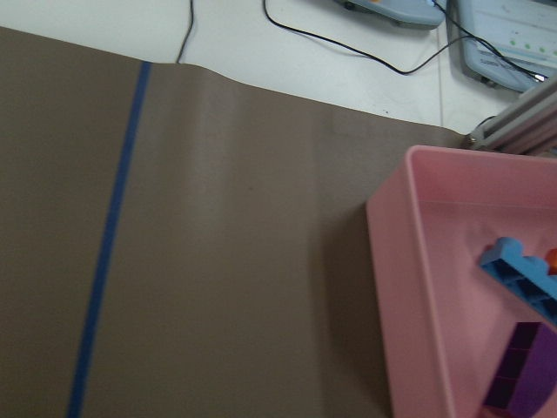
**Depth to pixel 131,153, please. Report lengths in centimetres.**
37.9 centimetres

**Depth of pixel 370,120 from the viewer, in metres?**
0.455 metres

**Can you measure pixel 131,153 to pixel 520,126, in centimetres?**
38.1 centimetres

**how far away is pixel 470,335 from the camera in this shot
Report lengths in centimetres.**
40.2 centimetres

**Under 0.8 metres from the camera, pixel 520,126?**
Yes

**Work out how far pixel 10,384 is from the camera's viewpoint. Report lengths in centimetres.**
30.5 centimetres

